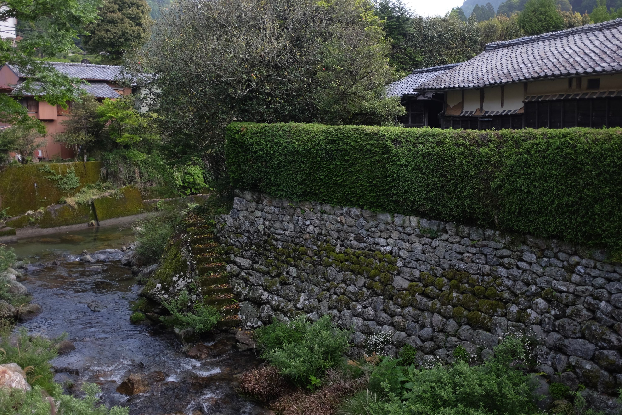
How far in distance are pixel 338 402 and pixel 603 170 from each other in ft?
20.8

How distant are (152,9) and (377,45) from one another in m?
61.5

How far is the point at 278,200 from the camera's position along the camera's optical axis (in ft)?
43.8

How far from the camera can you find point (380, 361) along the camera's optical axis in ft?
31.0

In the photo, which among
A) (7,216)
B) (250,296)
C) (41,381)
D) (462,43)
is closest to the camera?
(41,381)

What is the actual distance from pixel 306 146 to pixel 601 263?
7.55m

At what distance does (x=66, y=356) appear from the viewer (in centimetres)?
1116

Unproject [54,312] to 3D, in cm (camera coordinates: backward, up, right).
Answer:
(-1401, -335, -819)

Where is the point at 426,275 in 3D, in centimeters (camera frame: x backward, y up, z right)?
(-971, -151, 255)

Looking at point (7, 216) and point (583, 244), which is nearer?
point (583, 244)

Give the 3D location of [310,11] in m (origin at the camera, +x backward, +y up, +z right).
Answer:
(-15.54, 6.95, -0.01)

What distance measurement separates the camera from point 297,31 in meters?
15.4

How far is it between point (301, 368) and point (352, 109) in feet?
27.2

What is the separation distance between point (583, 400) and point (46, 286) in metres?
17.2

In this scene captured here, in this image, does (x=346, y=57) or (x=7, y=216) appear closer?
(x=346, y=57)

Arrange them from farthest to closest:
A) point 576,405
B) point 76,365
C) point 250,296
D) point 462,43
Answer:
point 462,43
point 250,296
point 76,365
point 576,405

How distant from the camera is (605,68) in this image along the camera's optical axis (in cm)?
1159

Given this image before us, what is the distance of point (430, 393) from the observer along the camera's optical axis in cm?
701

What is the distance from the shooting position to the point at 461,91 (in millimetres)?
16297

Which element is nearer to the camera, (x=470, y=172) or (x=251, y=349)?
(x=470, y=172)

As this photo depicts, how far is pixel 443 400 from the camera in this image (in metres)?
6.88

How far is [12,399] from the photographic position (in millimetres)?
6352

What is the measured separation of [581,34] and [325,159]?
34.1 ft
